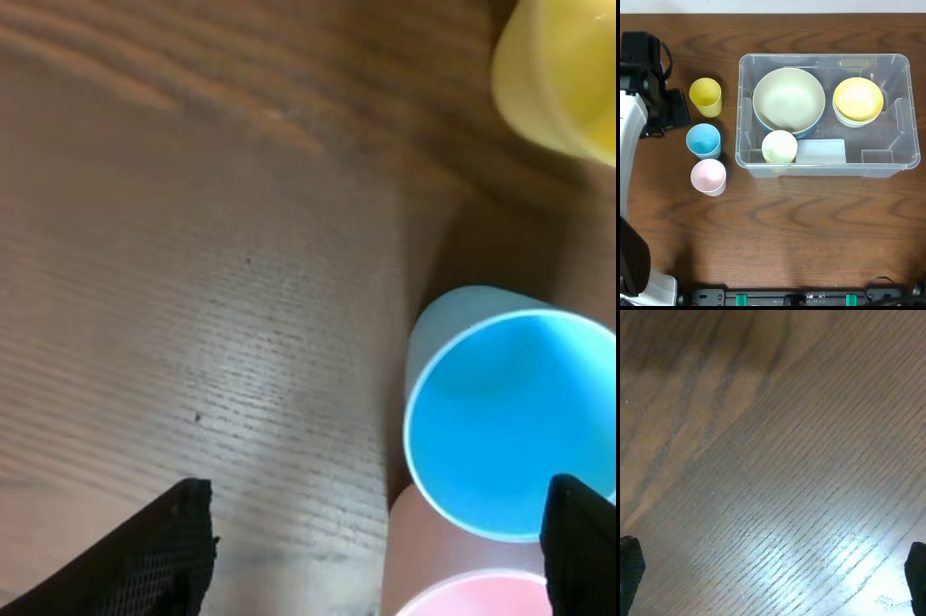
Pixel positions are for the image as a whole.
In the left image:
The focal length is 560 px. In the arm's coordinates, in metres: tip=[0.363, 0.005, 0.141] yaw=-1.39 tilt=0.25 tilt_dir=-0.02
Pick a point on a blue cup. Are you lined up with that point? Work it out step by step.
Blue cup: pixel (529, 411)
Spot straight below the gripper: (345, 311)
Error right in the image ≈ 0.075 m
Error up in the image ≈ -0.035 m
Image right, in the arm's axes = (cos(yaw), sin(yaw)) = (cos(-1.39), sin(-1.39)) = (0.180, -0.984)
Image up, in the arm's axes = (-sin(yaw), cos(yaw)) = (0.984, 0.180)
Move = error right × image right + error up × image up = 0.075 × (0.180, -0.984) + (-0.035) × (0.984, 0.180) = (-0.021, -0.080) m
New position = tip + move = (0.363, 0.005) + (-0.021, -0.080) = (0.342, -0.075) m
Length of the move = √((-0.021)² + (-0.080)²) = 0.083 m
Lined up (within 0.02 m)? 0.083 ≥ 0.02, so no
